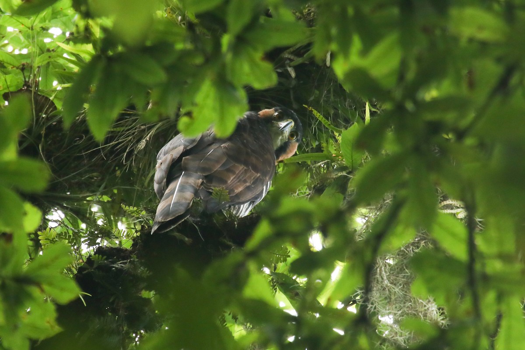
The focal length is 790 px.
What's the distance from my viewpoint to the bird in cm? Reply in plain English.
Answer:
I'd estimate 214.0 centimeters.
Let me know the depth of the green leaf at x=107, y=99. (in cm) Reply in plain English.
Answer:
Its depth is about 114.7 centimeters.
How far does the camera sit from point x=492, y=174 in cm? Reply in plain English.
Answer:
Depth: 100.4 centimeters.
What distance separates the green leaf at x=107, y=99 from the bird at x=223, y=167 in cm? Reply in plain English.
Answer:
approx 100.5 centimeters
